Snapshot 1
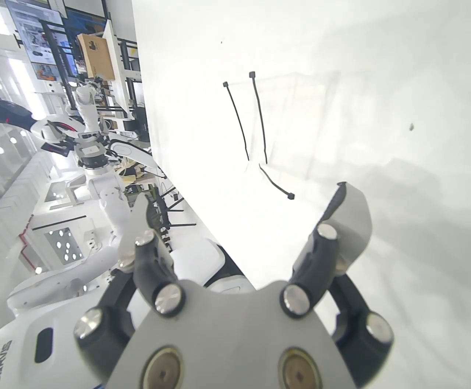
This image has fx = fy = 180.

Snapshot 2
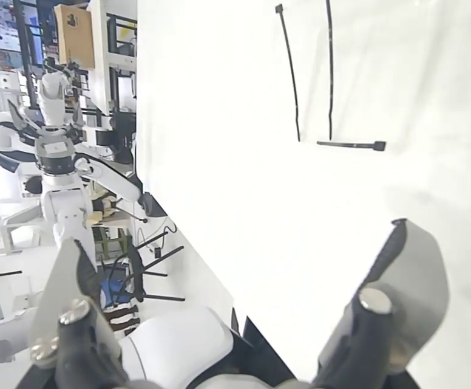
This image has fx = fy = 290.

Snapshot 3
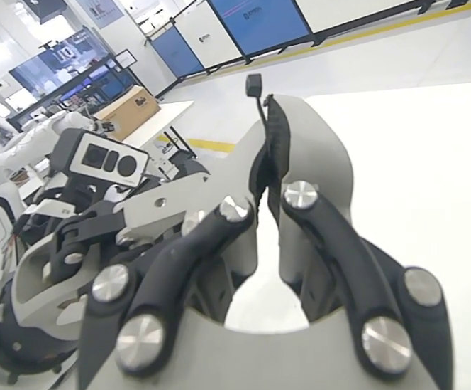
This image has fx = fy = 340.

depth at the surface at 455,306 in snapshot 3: 261 mm
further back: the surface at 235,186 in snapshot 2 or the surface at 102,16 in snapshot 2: the surface at 102,16 in snapshot 2
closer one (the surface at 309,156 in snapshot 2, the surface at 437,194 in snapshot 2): the surface at 437,194 in snapshot 2
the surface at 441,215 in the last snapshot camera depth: 313 mm
